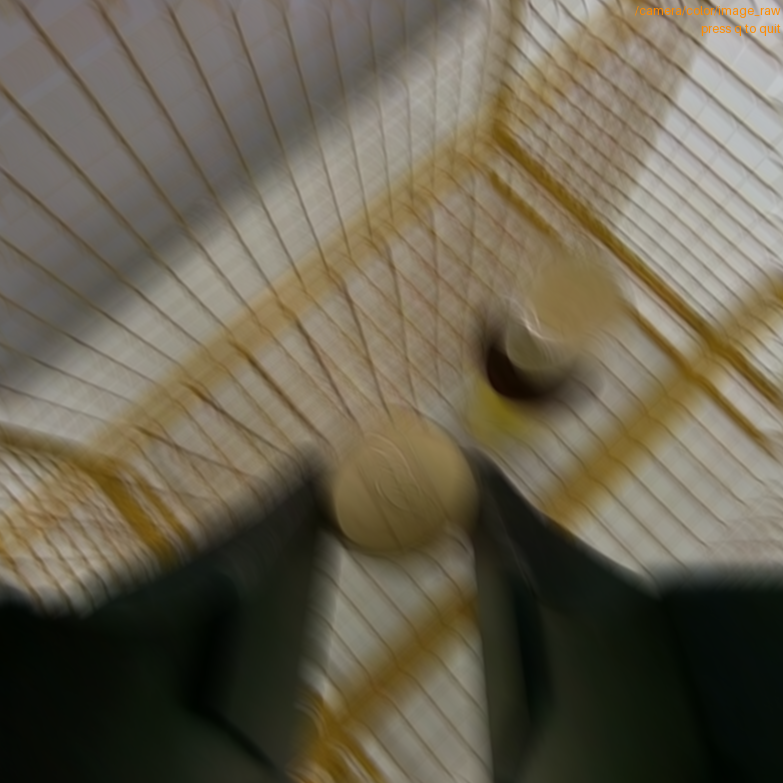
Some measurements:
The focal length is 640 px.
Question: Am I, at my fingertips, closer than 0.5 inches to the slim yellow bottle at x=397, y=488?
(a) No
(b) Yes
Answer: (a) No

